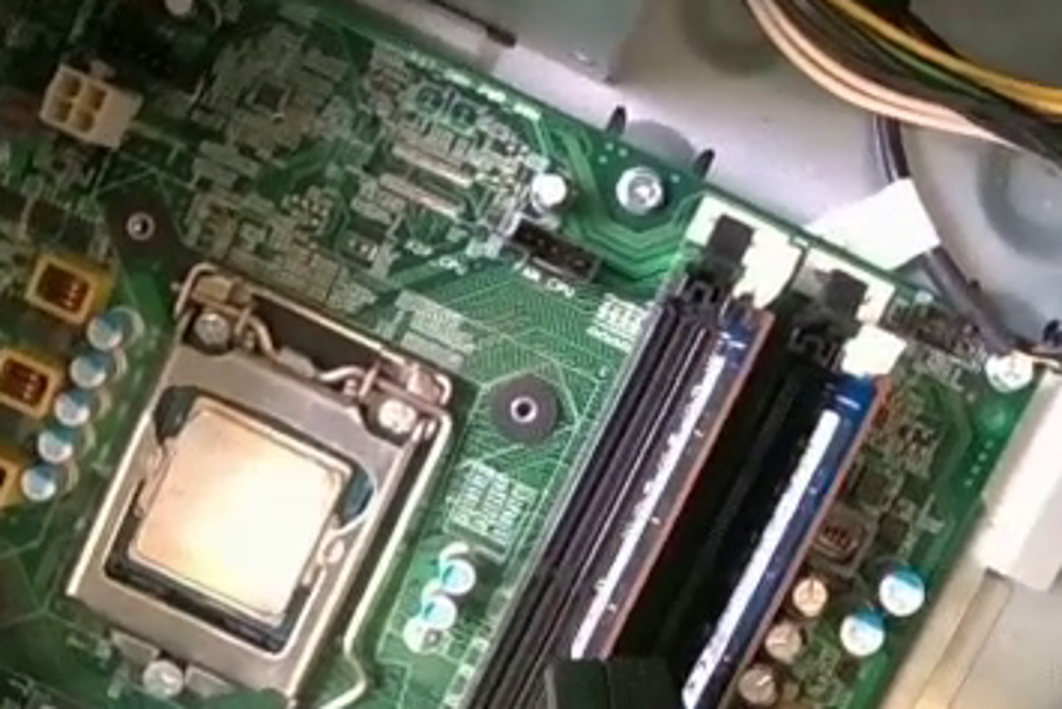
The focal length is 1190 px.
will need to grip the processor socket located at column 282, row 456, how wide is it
5.1 centimeters
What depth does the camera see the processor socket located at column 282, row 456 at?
20.7 centimeters
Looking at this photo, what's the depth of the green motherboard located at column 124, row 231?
20.9 centimeters
